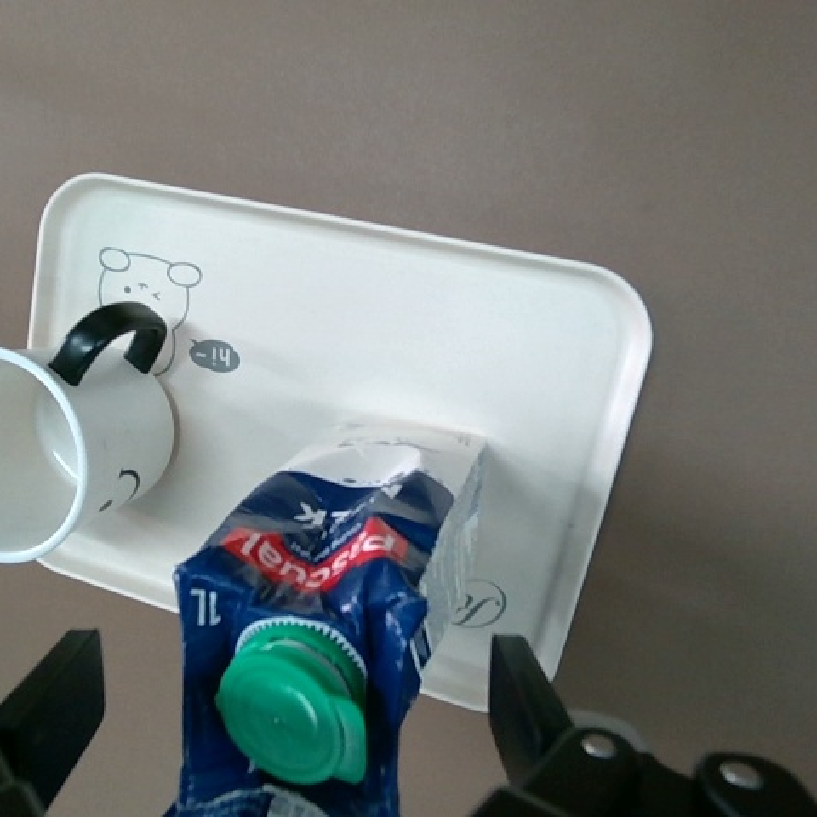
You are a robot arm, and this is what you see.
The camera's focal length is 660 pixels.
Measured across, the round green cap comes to 3.1 centimetres.
